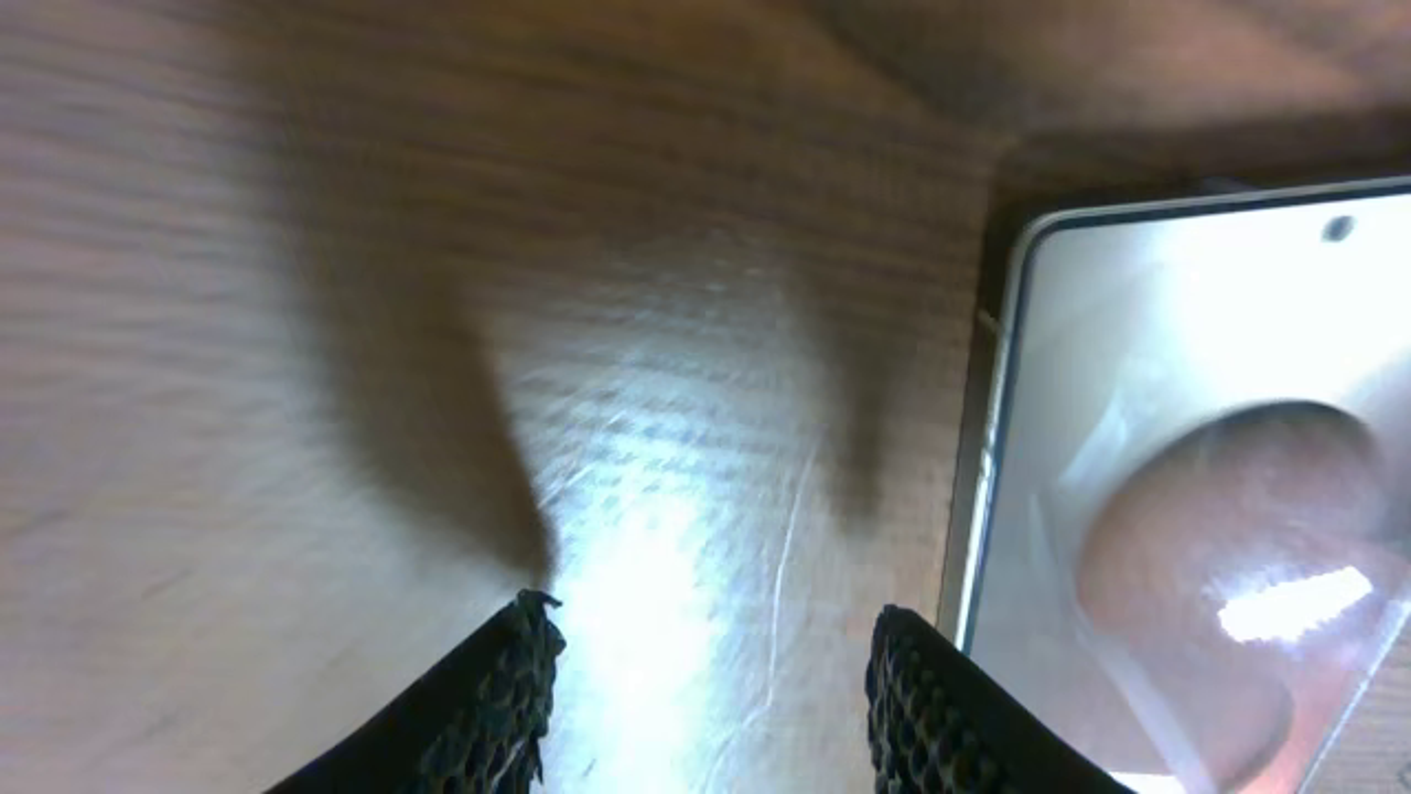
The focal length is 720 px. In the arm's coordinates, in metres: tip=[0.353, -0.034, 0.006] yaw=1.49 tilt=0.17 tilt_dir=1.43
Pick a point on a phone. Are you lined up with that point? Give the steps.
Phone: at (1193, 442)
Going straight down, the gripper lands at: (691, 589)
Error right in the image ≈ 0.076 m
Error up in the image ≈ 0.020 m
Image right, in the arm's axes = (cos(yaw), sin(yaw)) = (cos(1.49), sin(1.49)) = (0.081, 0.997)
Image up, in the arm's axes = (-sin(yaw), cos(yaw)) = (-0.997, 0.081)
Move = error right * image right + error up * image up = 0.076 * (0.081, 0.997) + 0.020 * (-0.997, 0.081) = (-0.014, 0.077) m
Goal = tip + move = (0.353, -0.034) + (-0.014, 0.077) = (0.339, 0.043) m
Distance to move = sqrt((-0.014)^2 + 0.077^2) = 0.078 m
Lined up (within 0.02 m)? 0.078 >= 0.02, so no
